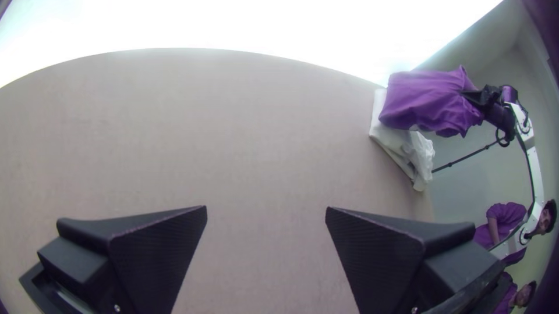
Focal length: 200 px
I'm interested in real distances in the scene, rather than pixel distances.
### Give me the direct distance from point (222, 191) to point (366, 96). No need to be exact.
About 51 cm, straight-line.

### How much farther away does point (240, 146) sit than point (136, 174)? No need to be exact.
It's 8 cm deeper.

### Say the depth of point (426, 174). No need to be exact.
Maybe 45 cm.

### How far into the scene is point (286, 287), counting from the camera? No need to be exact.
It's about 24 cm away.

### Distance of point (176, 263) from the lens? No need to be exact.
7 cm, roughly.

### How far is point (222, 191) from where the picture was taken? No need to be exact.
The camera is 25 cm from point (222, 191).

### Depth estimate for point (366, 96), please. No need to be exact.
Approximately 53 cm.

